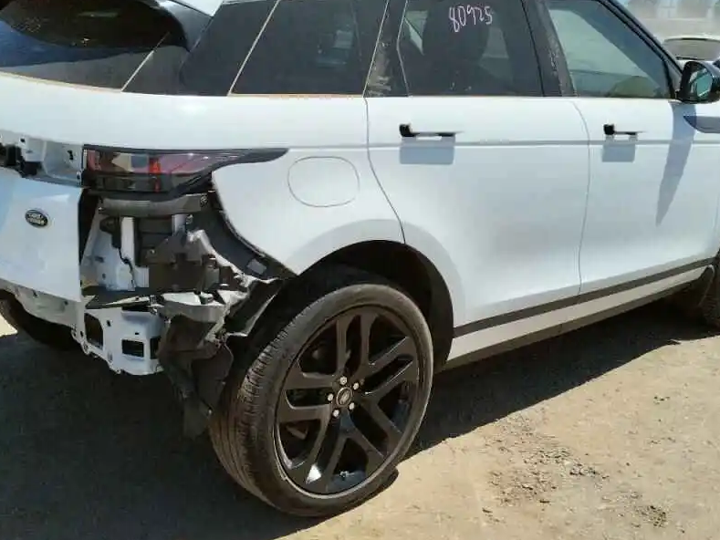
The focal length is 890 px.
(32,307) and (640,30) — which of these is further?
(640,30)

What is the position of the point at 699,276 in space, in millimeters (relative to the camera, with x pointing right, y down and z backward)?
(1830, 38, -4859)

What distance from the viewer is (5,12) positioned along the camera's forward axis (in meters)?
3.37

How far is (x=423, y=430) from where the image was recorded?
3.94m

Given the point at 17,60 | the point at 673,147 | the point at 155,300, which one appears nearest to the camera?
the point at 155,300

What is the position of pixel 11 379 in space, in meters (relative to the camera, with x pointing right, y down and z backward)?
(-1.66, 0.52, -4.15)

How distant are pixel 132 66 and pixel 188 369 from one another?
3.16ft

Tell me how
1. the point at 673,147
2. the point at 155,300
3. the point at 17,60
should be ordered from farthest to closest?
1. the point at 673,147
2. the point at 17,60
3. the point at 155,300

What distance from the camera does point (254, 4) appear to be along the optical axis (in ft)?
9.48

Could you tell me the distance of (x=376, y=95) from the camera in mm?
3084

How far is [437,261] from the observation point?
3267 millimetres

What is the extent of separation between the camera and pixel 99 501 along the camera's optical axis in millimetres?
3254

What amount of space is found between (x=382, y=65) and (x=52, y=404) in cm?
213

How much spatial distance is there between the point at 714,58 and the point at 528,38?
7.23m

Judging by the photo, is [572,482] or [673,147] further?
[673,147]

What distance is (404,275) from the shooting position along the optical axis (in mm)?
3381

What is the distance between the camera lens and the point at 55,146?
2.64 m

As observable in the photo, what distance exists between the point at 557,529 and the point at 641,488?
510 millimetres

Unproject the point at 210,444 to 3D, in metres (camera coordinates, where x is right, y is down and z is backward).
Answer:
(-0.63, 0.74, -3.71)

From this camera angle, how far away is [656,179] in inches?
166

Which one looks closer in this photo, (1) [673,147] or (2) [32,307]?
(2) [32,307]

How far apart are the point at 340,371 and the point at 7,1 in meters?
1.97

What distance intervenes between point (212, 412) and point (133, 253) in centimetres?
59
